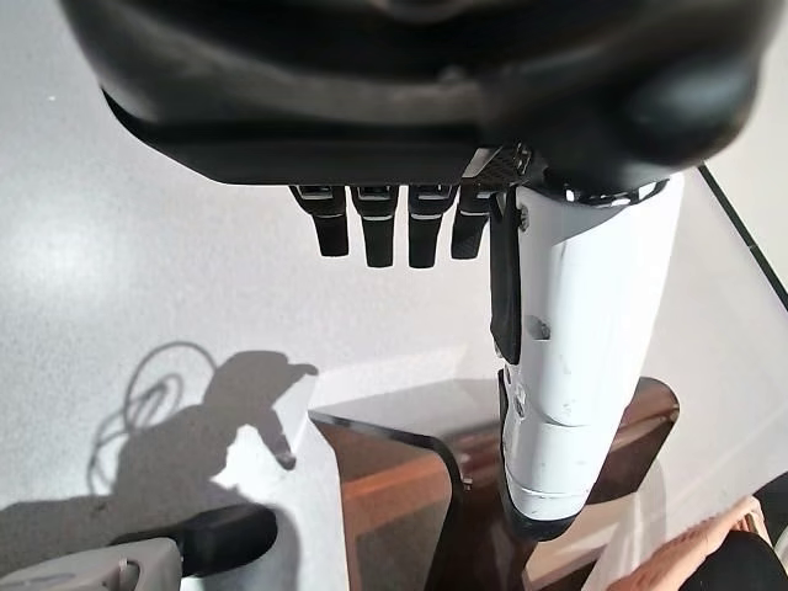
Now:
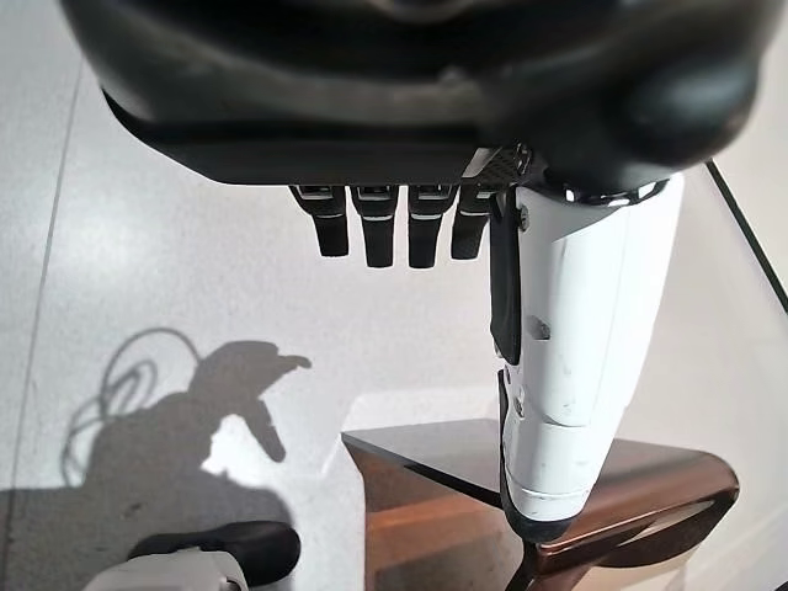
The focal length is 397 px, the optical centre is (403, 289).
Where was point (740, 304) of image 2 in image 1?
[703, 241]
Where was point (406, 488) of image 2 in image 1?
[380, 454]
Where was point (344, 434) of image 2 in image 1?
[311, 411]
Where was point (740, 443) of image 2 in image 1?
[711, 374]
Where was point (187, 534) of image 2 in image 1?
[157, 528]
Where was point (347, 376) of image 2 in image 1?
[309, 354]
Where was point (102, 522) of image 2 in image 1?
[67, 527]
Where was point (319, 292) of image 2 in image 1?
[270, 274]
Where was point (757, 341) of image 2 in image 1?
[722, 274]
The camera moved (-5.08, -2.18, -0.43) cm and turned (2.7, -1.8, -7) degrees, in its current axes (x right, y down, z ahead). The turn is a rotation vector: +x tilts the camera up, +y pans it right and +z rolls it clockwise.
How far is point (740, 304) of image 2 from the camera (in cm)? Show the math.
Same point in image 1: (703, 241)
Lens distortion: small
Without the rotation = (703, 241) rotated by (-2.7, 1.8, 7) degrees = (725, 297)
Shift in x = 725 - 740 = -15 px
Pixels from centre = 725 - 403 = 322 px
Depth = (focal length · move right - pixels from centre · move ahead) / shift = (397 · (-5.08) - 322 · (-0.43)) / (-15) = (-2016.76 - (-138.46)) / (-15) = -1878.3 / (-15) = 125.2 cm
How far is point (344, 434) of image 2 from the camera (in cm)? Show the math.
Same point in image 1: (311, 411)
Lens distortion: small
Without the rotation = (311, 411) rotated by (-2.7, 1.8, 7) degrees = (307, 419)
Shift in x = 307 - 344 = -37 px
Pixels from centre = 307 - 403 = -96 px
Depth = (focal length · move right - pixels from centre · move ahead) / shift = (397 · (-5.08) - (-96) · (-0.43)) / (-37) = (-2016.76 - 41.28) / (-37) = -2058.04 / (-37) = 55.6 cm
